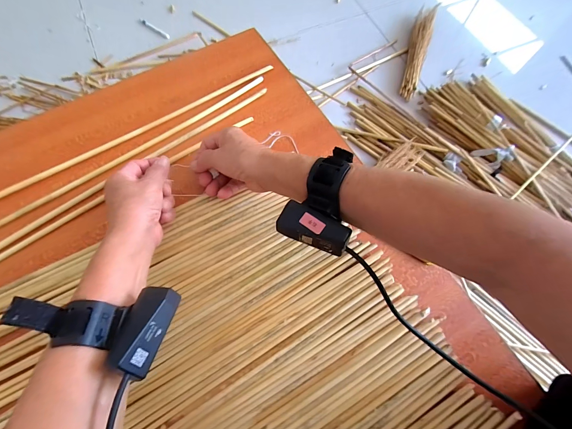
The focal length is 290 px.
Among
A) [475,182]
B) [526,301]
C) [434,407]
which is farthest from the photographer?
[475,182]

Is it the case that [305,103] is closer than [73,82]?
Yes

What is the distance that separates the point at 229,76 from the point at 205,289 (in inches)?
14.00

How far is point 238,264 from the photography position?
371mm

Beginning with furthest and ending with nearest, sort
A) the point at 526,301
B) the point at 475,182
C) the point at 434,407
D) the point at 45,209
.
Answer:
the point at 475,182
the point at 45,209
the point at 434,407
the point at 526,301

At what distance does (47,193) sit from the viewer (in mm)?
405

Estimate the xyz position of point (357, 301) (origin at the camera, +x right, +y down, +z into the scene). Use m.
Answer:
(0.088, 0.108, 0.364)

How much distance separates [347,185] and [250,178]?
0.391ft

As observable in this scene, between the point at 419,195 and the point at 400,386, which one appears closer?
the point at 419,195

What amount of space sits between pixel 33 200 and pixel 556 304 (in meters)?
0.572

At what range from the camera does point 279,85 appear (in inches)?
18.85

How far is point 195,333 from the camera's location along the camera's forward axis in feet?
1.124

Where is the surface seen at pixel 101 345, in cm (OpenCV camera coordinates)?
(-15.5, 10.9, 23.9)

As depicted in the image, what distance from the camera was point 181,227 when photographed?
0.389 m

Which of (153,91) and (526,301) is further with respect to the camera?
(153,91)

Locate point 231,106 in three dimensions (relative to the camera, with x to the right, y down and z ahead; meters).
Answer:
(-0.090, -0.176, 0.464)

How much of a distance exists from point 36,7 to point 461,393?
1.375 m

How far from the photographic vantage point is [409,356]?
344 mm

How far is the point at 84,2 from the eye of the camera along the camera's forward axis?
87.5 centimetres

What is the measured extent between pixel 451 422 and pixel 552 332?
8.02 inches

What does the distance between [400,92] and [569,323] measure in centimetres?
73.5

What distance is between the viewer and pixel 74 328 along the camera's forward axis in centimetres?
23.1

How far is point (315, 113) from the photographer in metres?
0.465
